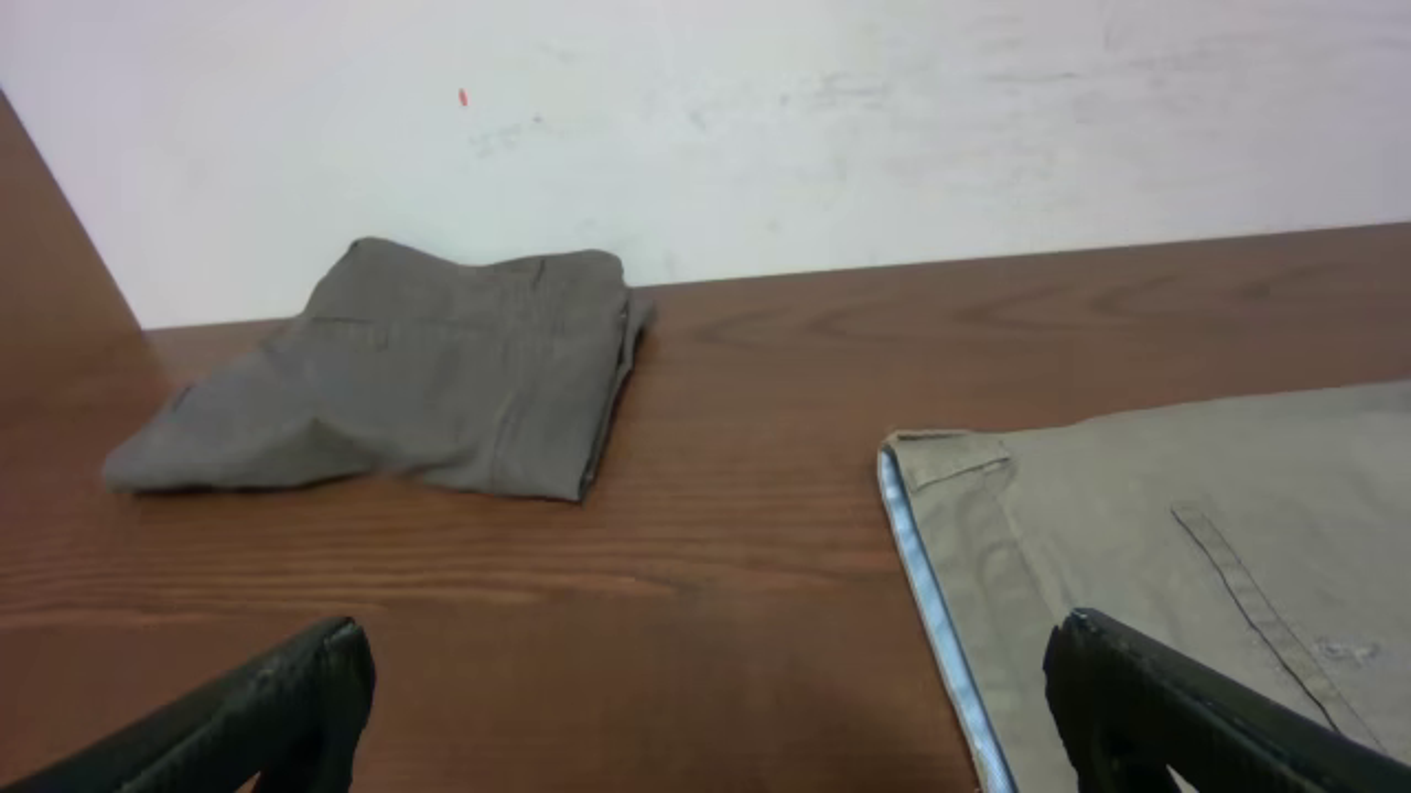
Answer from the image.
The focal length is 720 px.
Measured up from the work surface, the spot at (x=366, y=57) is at 198 mm.
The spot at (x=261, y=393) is 44 mm above the work surface.
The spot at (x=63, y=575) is 0 mm above the work surface.
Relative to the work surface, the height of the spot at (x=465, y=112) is 155 mm.
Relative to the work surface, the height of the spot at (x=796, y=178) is 82 mm.
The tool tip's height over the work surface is 169 mm.
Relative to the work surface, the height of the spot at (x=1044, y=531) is 18 mm.
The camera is 249 mm above the work surface.
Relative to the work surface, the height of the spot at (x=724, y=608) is 0 mm.
